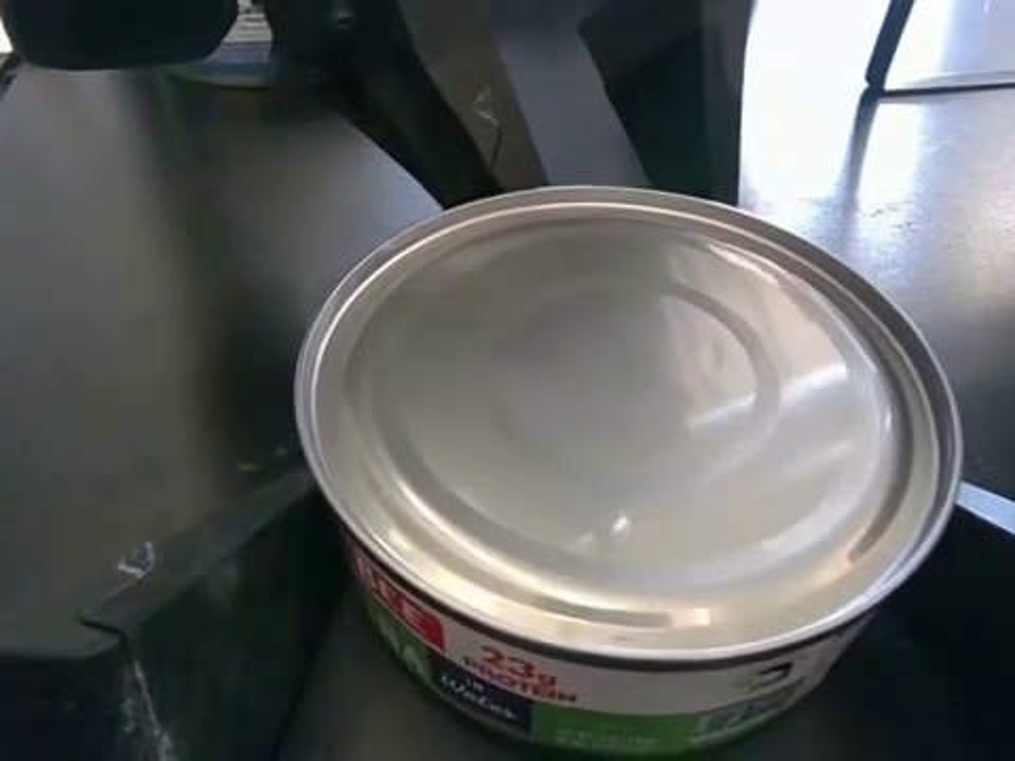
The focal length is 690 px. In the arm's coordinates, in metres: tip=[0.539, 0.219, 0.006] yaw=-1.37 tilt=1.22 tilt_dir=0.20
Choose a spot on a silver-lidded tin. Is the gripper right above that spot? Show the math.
Silver-lidded tin: pixel (620, 457)
Going straight down, the gripper lands at: (624, 499)
Gap right in the image ~ -0.003 m
Gap up in the image ~ -0.014 m (measured in the arm's xy plane; from this camera angle, the point appears above the landing spot)
Image right, in the arm's axes = (cos(yaw), sin(yaw)) = (cos(-1.37), sin(-1.37)) = (0.199, -0.980)
Image up, in the arm's axes = (-sin(yaw), cos(yaw)) = (0.980, 0.199)
Move = gap right * image right + gap up * image up = -0.003 * (0.199, -0.980) + (-0.014) * (0.980, 0.199) = (-0.014, 0.000) m
Goal = tip + move = (0.539, 0.219) + (-0.014, 0.000) = (0.525, 0.219) m
Length of the move = sqrt((-0.014)**2 + 0.000**2) = 0.014 m
Lined up (within 0.02 m)? 0.014 < 0.02, so yes
